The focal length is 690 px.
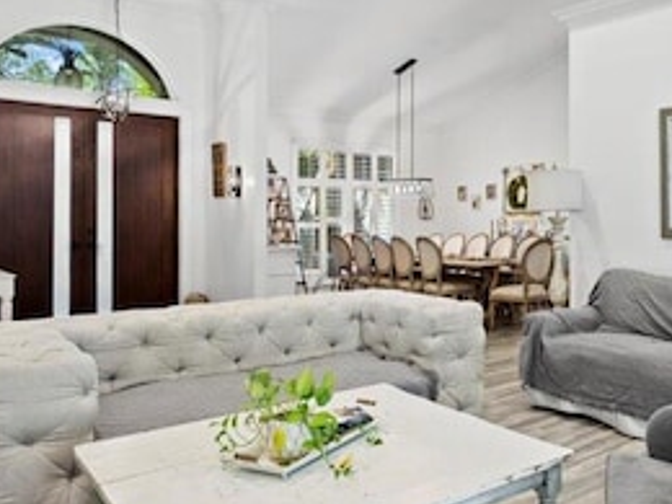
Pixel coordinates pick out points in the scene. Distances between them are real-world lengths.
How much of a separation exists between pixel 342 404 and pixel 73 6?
5755 millimetres

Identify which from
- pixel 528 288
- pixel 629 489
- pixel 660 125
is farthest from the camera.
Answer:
pixel 528 288

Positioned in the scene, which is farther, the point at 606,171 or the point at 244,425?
the point at 606,171

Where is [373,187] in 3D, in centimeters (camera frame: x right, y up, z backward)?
(67, 101, -1095)

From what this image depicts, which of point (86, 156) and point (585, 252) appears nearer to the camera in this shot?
point (585, 252)

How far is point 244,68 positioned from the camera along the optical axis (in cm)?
732

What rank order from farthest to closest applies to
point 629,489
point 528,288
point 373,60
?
point 373,60 → point 528,288 → point 629,489

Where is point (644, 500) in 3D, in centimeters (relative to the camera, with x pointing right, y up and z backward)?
(86, -70, -183)

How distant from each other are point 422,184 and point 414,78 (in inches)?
57.5

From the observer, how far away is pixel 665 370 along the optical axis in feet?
11.0

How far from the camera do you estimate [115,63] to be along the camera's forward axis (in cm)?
762

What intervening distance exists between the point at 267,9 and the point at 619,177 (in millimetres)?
4159

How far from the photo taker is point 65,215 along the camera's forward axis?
7426 millimetres

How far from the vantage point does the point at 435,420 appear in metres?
2.63

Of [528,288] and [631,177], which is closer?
[631,177]

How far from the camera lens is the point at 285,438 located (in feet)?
7.43

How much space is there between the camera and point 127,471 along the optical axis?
238 centimetres

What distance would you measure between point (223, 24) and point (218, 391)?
5.15 meters

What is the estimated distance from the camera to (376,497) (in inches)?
79.4

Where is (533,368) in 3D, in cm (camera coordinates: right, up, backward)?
(123, -72, -418)

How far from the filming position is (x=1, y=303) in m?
6.54

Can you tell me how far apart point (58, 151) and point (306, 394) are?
578 cm

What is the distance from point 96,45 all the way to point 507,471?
21.9 feet
